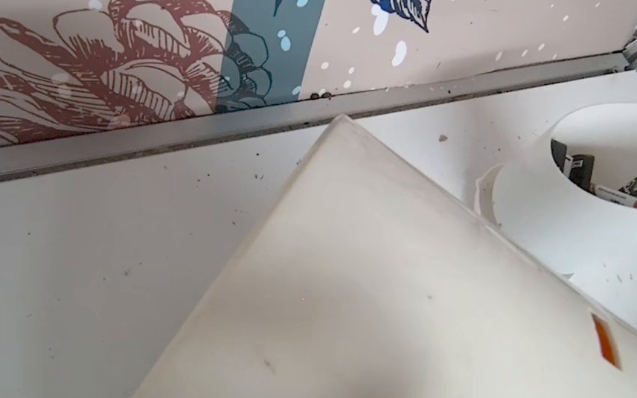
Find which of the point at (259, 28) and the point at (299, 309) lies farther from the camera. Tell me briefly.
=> The point at (259, 28) is farther.
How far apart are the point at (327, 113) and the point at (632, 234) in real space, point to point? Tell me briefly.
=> Roughly 0.28 meters in a straight line.
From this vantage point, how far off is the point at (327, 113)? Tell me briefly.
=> It's roughly 0.50 meters from the lens.
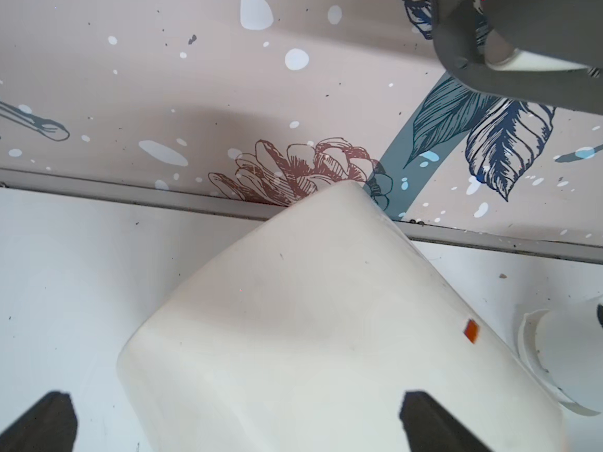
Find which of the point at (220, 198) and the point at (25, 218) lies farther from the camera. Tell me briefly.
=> The point at (220, 198) is farther.
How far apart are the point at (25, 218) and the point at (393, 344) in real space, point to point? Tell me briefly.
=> Roughly 0.42 meters in a straight line.
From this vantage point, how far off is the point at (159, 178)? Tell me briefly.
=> It's roughly 0.46 meters from the lens.
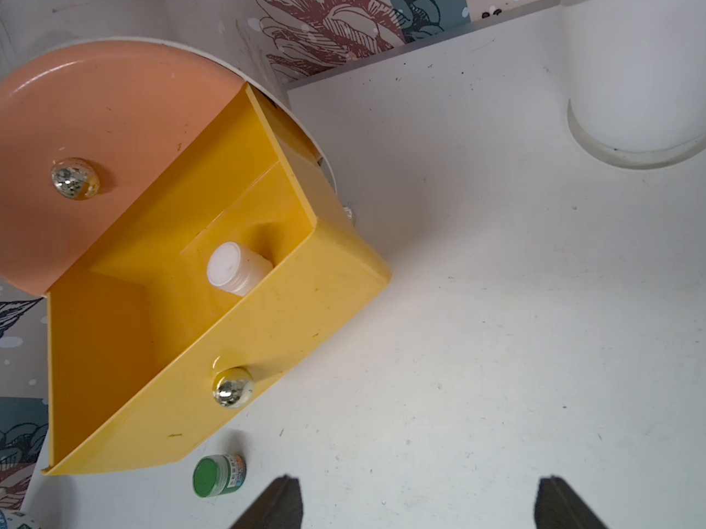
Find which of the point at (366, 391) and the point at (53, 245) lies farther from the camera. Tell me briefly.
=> The point at (366, 391) is farther.
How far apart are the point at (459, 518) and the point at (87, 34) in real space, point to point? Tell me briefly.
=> Roughly 0.37 meters in a straight line.
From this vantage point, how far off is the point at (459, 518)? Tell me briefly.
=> It's roughly 0.26 meters from the lens.
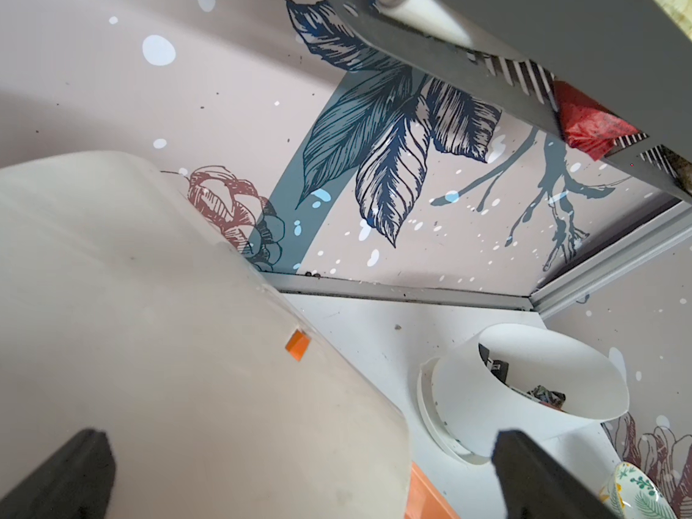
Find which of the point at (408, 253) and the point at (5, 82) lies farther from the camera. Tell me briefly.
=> The point at (408, 253) is farther.
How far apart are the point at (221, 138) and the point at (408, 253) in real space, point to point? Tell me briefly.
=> Roughly 0.36 meters in a straight line.
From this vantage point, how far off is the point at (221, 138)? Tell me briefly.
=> It's roughly 0.36 meters from the lens.
